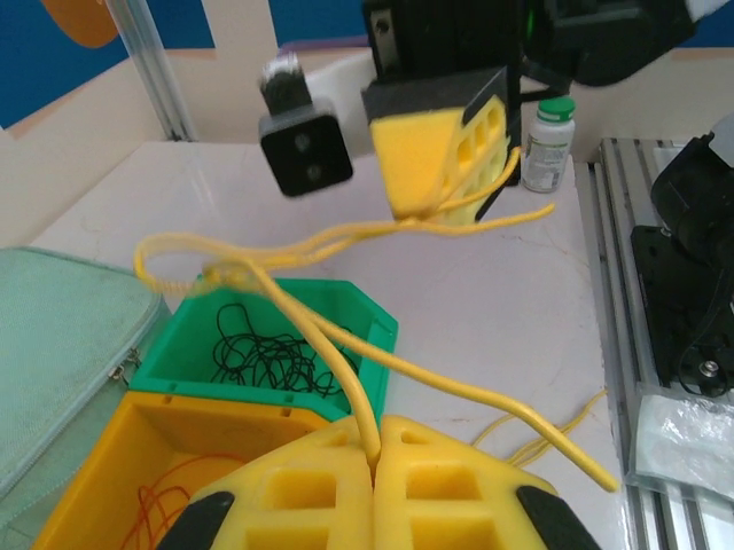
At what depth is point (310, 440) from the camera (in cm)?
8.0

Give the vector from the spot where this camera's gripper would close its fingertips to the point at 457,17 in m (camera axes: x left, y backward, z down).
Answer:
(-0.034, -0.086, -0.138)

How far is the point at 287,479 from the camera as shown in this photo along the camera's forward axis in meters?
0.070

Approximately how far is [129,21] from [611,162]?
75.6 centimetres

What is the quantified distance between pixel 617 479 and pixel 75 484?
1.195 feet

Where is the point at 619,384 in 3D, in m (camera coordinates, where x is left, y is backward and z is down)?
(-0.214, -0.380, 0.094)

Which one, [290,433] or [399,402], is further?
[399,402]

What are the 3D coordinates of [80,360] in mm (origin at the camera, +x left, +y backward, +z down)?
(216, -336, 65)

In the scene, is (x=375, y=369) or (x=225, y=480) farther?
(x=375, y=369)

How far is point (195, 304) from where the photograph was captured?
0.385 m

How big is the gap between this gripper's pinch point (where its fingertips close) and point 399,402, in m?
0.299

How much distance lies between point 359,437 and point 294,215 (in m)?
0.527

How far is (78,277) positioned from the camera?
400 millimetres

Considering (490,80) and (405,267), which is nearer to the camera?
(490,80)

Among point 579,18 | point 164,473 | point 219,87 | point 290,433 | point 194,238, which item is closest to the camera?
point 579,18

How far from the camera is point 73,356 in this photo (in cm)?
33.9

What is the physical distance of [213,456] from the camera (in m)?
0.356

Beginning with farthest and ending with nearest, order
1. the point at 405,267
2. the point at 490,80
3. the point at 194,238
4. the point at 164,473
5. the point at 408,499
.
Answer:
the point at 194,238 > the point at 405,267 > the point at 164,473 > the point at 490,80 > the point at 408,499

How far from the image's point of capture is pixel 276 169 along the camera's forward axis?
0.760ft

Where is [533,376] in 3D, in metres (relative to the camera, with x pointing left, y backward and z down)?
(-0.143, -0.388, 0.088)

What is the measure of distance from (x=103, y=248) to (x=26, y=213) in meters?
0.132

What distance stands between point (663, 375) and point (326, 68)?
1.190 ft

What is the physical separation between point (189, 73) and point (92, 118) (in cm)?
17.9

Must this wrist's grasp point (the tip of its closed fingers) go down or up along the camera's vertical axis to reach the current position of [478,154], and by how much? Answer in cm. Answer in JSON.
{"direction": "up", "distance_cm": 8.0}

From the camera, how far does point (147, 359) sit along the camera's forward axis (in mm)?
339

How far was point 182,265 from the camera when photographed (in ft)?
1.739

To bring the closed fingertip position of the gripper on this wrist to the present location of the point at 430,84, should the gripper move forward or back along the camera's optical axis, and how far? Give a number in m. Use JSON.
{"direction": "forward", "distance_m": 0.083}
